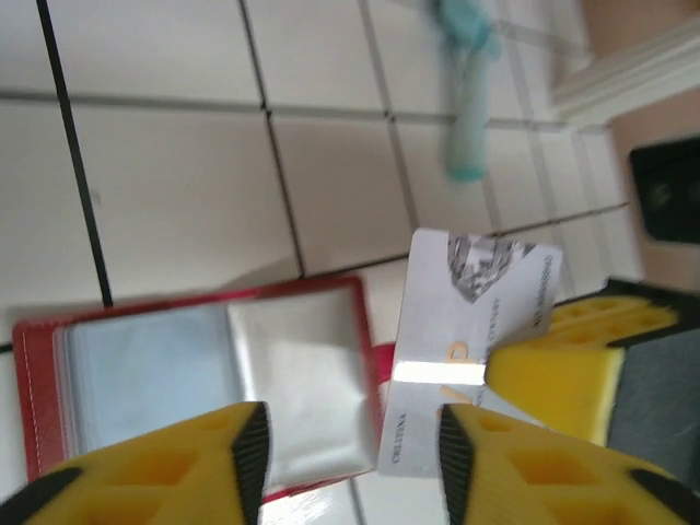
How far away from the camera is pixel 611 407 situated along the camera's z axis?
0.416 ft

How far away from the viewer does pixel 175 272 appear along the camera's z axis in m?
0.204

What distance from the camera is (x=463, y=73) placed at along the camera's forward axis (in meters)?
0.371

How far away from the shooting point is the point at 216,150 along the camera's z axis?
0.225m

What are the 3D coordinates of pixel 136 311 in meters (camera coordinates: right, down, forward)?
(-0.093, 0.020, 0.190)

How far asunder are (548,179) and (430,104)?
0.174 metres

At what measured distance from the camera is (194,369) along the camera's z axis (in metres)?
0.200

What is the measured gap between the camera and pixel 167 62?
216 mm

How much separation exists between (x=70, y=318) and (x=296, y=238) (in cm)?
11.7

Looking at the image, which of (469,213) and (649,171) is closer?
(649,171)

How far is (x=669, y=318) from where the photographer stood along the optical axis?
0.143m

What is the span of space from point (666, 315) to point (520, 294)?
0.051 meters

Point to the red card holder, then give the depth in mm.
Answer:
(186, 372), 198 mm

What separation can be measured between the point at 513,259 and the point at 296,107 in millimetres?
173

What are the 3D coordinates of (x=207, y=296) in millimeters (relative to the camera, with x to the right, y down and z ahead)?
(-69, 16, 211)

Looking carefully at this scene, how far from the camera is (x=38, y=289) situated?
0.171 meters

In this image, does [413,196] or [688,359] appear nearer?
[688,359]

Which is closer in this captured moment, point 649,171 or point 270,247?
point 649,171
